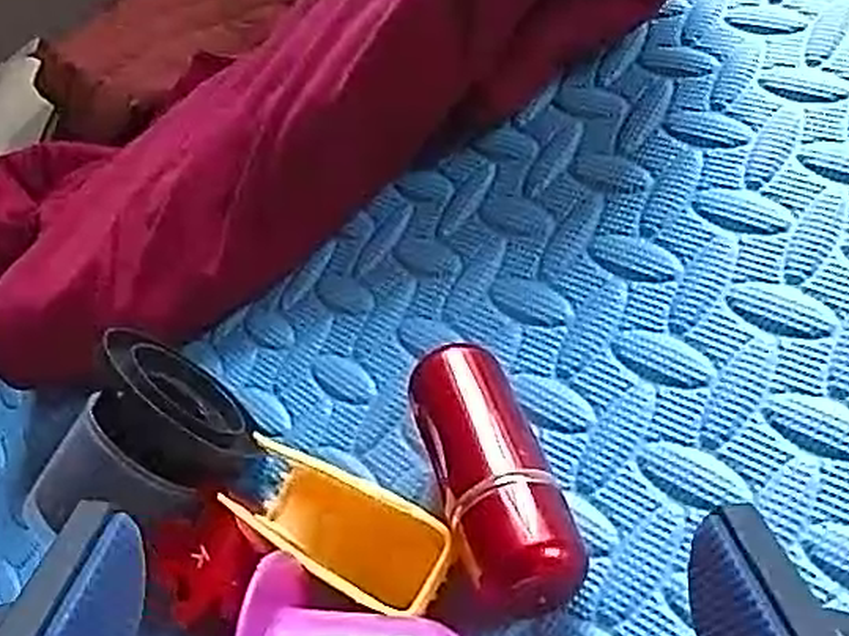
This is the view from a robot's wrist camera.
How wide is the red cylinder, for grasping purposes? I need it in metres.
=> 0.026m
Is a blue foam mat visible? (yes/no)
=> Yes
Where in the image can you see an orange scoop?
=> (363, 534)
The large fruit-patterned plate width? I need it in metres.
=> I can't see the large fruit-patterned plate here.
